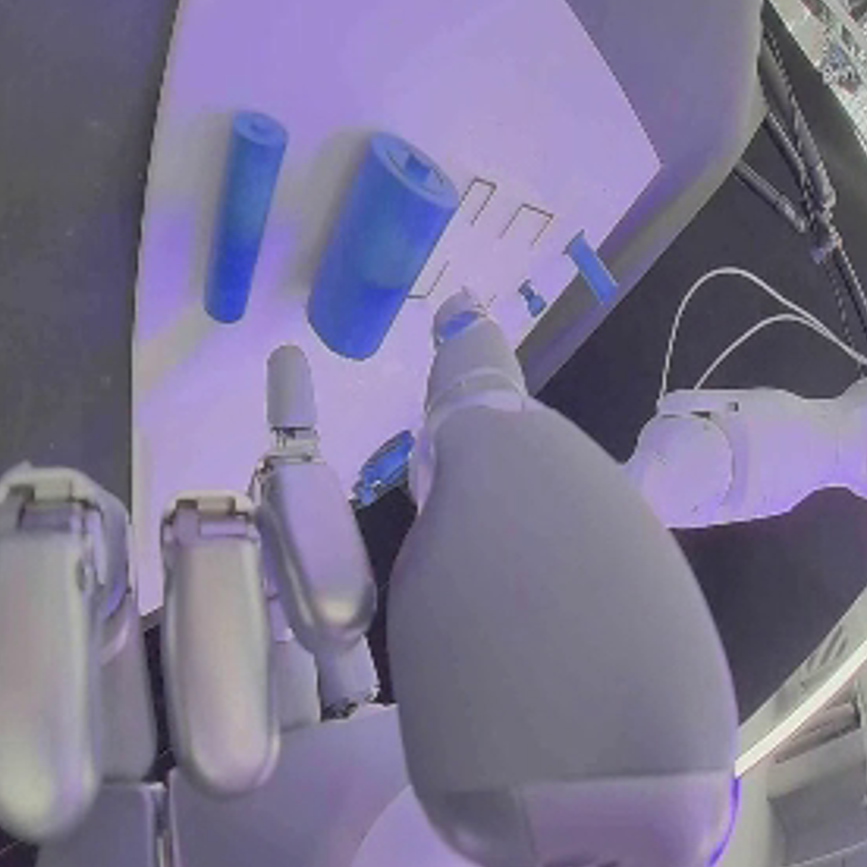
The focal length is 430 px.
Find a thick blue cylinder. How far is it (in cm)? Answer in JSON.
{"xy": [378, 246], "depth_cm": 12.7}
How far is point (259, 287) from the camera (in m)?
0.142
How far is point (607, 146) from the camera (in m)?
0.215
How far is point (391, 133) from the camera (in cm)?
12.5
